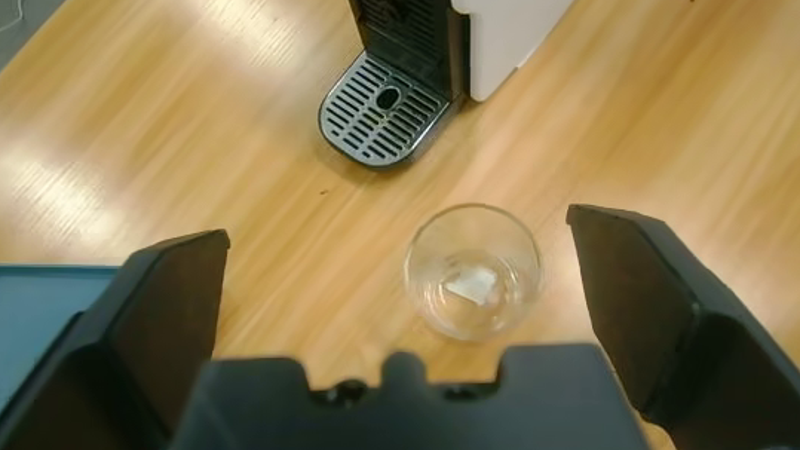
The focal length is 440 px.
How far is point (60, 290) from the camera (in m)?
0.355
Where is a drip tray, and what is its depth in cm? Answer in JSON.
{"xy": [379, 115], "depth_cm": 32.3}
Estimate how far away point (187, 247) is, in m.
0.101
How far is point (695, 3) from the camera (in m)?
0.332
